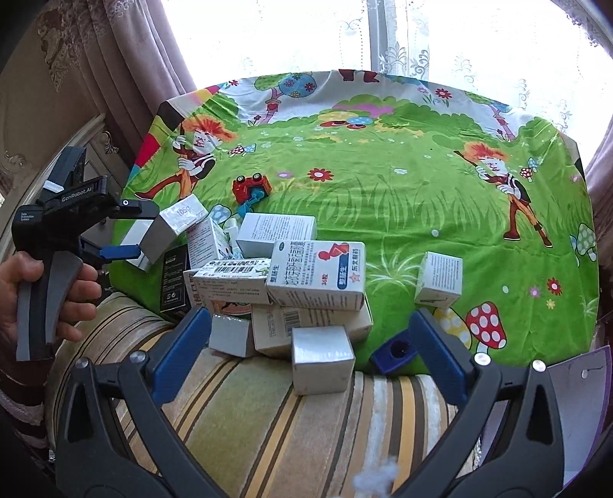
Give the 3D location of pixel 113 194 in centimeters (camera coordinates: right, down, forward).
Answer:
(-16.3, -3.6, 14.2)

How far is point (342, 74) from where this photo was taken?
1.631 ft

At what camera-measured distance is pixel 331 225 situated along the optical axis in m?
0.29

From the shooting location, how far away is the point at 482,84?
417 mm

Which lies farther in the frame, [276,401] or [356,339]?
[356,339]

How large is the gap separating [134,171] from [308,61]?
0.56 m

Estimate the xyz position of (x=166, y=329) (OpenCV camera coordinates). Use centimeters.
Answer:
(-15.8, 10.0, 21.0)

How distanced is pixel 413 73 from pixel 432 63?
0.226 feet

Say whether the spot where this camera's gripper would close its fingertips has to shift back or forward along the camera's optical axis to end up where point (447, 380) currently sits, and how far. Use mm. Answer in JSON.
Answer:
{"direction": "back", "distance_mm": 64}

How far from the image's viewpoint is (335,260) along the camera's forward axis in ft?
0.53

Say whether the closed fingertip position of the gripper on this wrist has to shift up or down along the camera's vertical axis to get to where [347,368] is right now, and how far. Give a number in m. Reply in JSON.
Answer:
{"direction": "down", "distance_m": 0.050}

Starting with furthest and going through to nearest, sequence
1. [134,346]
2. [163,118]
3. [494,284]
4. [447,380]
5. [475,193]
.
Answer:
1. [163,118]
2. [475,193]
3. [494,284]
4. [134,346]
5. [447,380]

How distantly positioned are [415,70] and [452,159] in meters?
0.33

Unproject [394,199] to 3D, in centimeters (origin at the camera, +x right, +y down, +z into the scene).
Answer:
(11.5, -5.3, 30.6)

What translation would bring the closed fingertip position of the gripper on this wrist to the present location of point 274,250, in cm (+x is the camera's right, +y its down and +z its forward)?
(-2.7, -2.7, 4.4)

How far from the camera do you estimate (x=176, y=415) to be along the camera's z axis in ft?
0.38

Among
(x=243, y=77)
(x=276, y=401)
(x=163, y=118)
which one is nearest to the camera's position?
(x=276, y=401)

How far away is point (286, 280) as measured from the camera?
0.16 m

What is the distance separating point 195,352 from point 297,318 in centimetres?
10.3

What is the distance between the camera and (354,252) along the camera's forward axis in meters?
0.16

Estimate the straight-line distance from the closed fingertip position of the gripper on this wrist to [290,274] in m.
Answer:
0.04

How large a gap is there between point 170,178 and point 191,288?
272 mm

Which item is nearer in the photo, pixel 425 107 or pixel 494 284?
pixel 494 284

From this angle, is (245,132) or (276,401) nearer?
(276,401)

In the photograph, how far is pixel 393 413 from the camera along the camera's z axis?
12.8 cm

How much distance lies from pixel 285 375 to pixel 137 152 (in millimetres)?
771

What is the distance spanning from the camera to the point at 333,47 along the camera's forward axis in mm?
518
